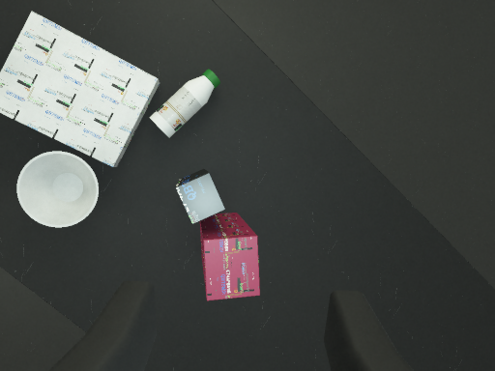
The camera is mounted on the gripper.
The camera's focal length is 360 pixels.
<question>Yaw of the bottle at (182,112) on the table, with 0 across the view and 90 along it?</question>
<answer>~44°.</answer>
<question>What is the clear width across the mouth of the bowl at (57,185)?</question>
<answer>~10.8 centimeters.</answer>
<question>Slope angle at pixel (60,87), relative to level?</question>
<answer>~0°.</answer>
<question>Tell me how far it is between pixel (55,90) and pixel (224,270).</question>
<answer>~37.7 centimeters.</answer>
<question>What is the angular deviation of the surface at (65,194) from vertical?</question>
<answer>~90°.</answer>
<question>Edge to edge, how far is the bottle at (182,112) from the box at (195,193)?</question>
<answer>~6.9 centimeters.</answer>
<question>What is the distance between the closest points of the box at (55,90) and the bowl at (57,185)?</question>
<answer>~1.4 centimeters.</answer>
